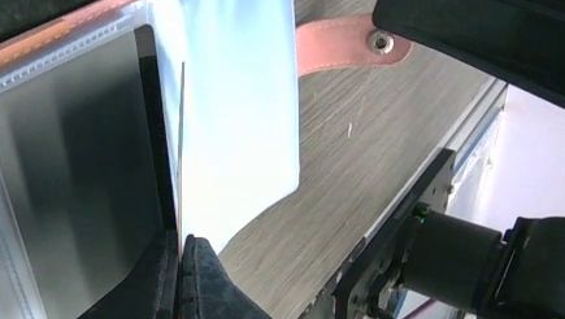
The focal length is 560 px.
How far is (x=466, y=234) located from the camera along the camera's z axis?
41.7cm

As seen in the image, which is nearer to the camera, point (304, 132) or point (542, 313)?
point (304, 132)

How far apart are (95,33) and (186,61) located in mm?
38

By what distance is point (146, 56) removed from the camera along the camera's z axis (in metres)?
0.15

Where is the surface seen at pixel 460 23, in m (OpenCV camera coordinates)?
(0.060, -0.046, 0.207)

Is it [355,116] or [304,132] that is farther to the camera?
[355,116]

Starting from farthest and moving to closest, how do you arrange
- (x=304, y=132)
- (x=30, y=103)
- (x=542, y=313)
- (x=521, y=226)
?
1. (x=521, y=226)
2. (x=542, y=313)
3. (x=304, y=132)
4. (x=30, y=103)

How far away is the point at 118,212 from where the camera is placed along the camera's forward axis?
0.15 meters

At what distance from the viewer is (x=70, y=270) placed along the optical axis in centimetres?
14.2

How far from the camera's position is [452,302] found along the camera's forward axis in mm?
416

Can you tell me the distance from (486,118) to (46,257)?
0.56m

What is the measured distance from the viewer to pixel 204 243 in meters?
0.13

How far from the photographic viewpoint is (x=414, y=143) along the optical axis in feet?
1.41

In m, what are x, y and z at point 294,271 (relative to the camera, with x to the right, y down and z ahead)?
(0.005, 0.060, 0.301)

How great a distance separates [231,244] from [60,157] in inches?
4.58

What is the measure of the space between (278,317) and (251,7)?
0.18m

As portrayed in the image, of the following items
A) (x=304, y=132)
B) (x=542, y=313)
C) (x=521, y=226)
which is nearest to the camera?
(x=304, y=132)

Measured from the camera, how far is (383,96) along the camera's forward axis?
344 mm

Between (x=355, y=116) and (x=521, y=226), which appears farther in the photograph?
(x=521, y=226)

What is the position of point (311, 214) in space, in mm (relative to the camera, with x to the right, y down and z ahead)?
(13, 29, 300)

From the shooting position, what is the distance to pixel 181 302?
0.10 m

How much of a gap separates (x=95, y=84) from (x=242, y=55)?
0.06 meters

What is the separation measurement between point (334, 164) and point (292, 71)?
10.5cm
